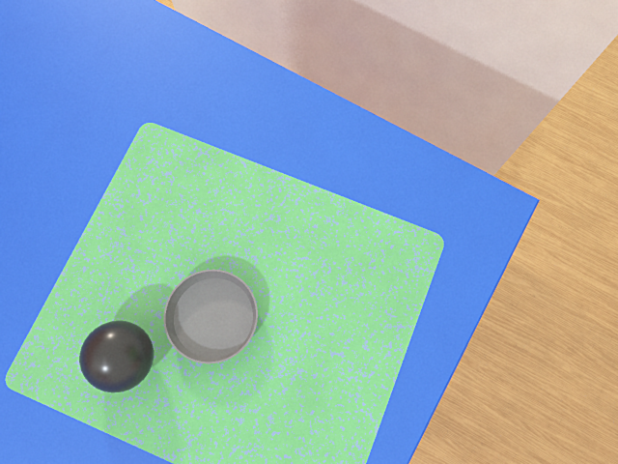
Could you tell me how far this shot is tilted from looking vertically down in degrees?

16

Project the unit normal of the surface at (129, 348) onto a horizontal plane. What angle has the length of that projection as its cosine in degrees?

52

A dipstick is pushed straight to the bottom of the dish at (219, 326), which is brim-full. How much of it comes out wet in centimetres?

1.3

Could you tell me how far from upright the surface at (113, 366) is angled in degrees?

66

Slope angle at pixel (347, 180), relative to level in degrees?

0

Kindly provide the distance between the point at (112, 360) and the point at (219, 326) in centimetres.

9.3

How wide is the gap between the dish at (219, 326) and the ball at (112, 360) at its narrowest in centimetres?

1.3

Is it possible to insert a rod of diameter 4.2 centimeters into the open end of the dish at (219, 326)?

yes

